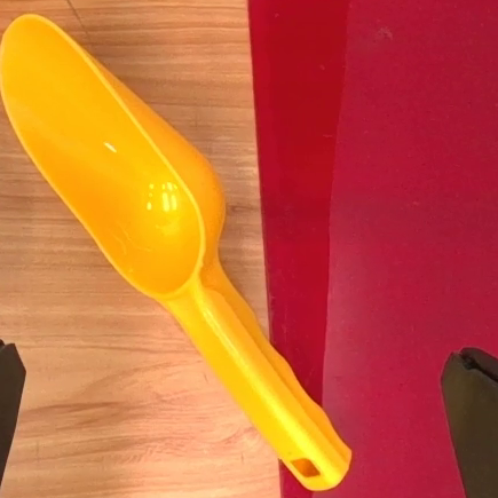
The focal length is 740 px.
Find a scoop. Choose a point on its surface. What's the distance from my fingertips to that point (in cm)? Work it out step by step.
Where the fingertips would meet: at (230, 356), depth ≈ 14.9 cm
Scoop: at (128, 188), depth ≈ 29.2 cm
Forward = object depth - fingertip depth = 29.2 - 14.9 = 14.3 cm
Right of the fingertips ≈ -4.1 cm
Down from the fingertips ≈ -5.0 cm
Total distance = sqrt(forward^2 + right^2 + down^2) = sqrt(14.3^2 + (-4.1)^2 + (-5.0)^2) = 15.7 cm
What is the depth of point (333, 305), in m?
0.347
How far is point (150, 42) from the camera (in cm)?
33.4
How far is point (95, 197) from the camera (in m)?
0.298
